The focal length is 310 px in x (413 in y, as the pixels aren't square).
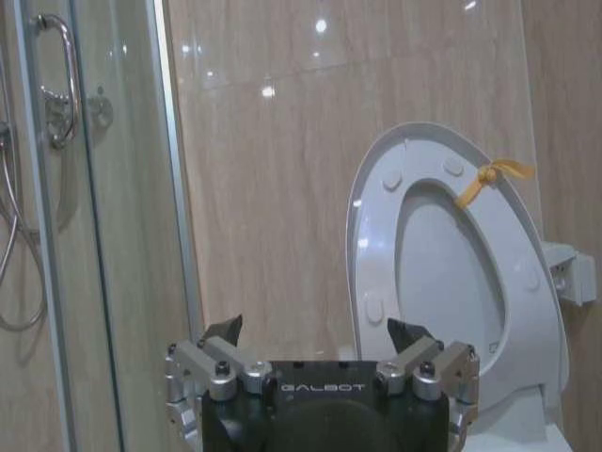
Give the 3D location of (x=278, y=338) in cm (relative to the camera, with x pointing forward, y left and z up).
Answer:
(89.2, 6.7, -23.7)

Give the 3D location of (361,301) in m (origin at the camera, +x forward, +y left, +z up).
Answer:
(0.587, -0.115, -0.103)

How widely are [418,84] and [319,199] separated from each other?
407 mm

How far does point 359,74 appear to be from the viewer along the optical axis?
3.038 feet

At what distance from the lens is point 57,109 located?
1.580 feet

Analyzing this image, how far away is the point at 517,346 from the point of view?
1.804 feet

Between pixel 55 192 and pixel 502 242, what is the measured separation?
782mm

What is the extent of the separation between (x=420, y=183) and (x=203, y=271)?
0.63 m

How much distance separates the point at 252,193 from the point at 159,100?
322mm

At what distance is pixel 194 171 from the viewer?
920 millimetres

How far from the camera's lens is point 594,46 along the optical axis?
0.74 meters

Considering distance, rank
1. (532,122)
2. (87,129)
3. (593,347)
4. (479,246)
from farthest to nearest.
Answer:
(532,122)
(593,347)
(479,246)
(87,129)

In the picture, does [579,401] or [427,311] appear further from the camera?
[579,401]

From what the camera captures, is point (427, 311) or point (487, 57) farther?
point (487, 57)

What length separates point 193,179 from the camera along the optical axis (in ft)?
3.02

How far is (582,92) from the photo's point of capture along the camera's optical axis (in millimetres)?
773

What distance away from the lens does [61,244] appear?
450 mm

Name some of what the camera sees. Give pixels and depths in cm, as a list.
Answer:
- raised lid (442, 234): 65.6 cm
